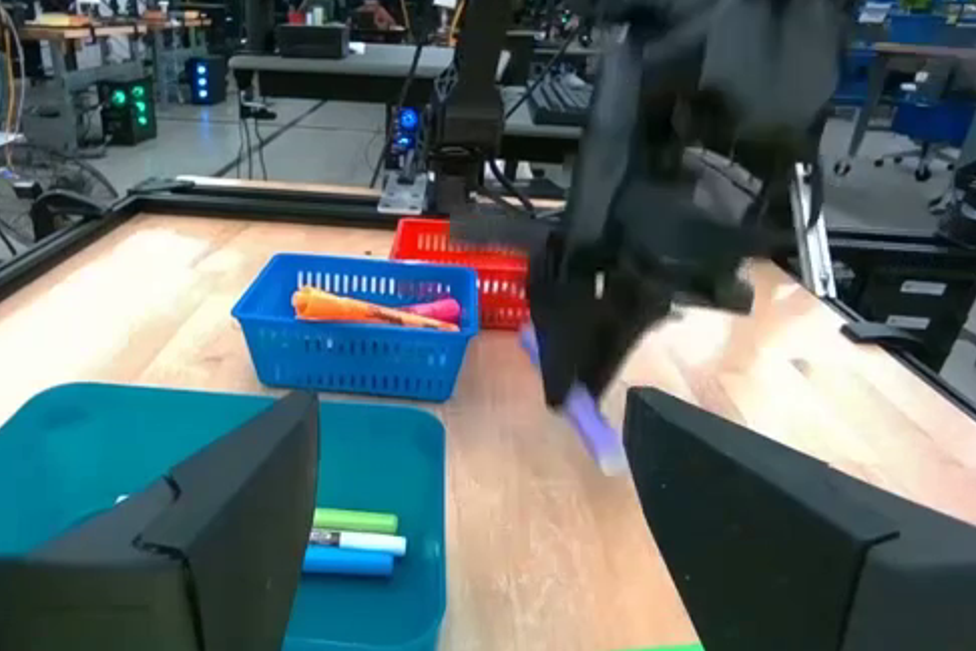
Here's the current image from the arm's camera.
[INFO] measured fingertip distance to the teal bin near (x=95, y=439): 253 millimetres
[INFO] wrist-cam TCP alignment to the green marker near (x=350, y=521): left by 36 millimetres and down by 137 millimetres
[INFO] approach-axis distance from fingertips to the green marker near (x=350, y=521): 141 millimetres
